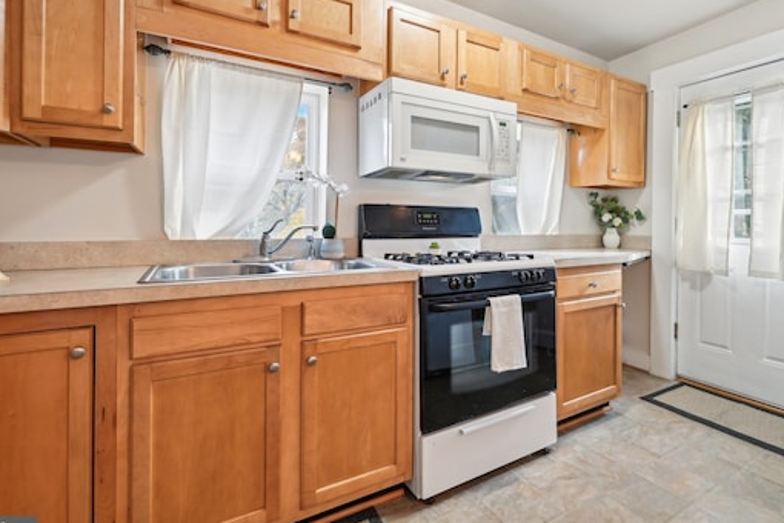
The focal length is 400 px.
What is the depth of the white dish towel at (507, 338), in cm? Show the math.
Edge pixels: (500, 296), (507, 371)
Physical size ≈ 34.1 cm
Apparent size = √((507 - 500)² + (371 - 296)²) = 75 px
Distance = focal length × physical size / apparent size = 400 × 34.1 / 75 = 181.9 cm
